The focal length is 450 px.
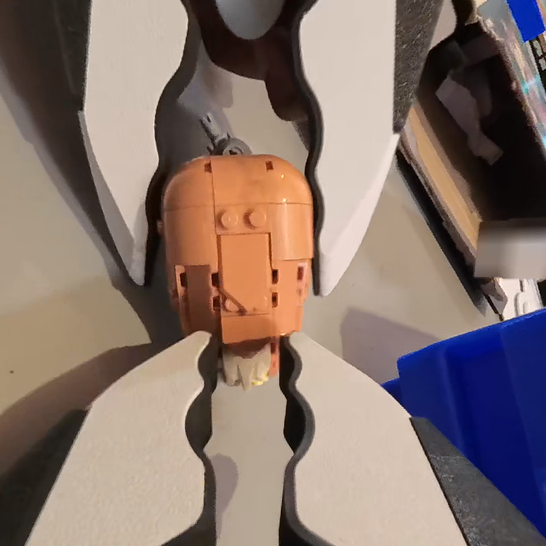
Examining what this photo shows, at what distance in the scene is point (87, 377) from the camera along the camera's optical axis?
137mm

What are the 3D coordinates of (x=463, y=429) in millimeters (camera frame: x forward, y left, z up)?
(199, -87, -74)

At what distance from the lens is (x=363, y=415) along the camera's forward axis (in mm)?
92

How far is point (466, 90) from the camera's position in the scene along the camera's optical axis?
0.556 meters

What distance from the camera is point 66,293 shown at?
145mm

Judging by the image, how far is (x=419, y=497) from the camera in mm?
72

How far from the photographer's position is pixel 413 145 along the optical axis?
1.274 ft

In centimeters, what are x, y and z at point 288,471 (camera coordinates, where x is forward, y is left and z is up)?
(7.6, -0.3, -3.7)

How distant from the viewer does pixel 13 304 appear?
131 mm

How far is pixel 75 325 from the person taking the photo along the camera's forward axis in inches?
5.59

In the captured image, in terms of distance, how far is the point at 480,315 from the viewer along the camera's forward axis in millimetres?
432
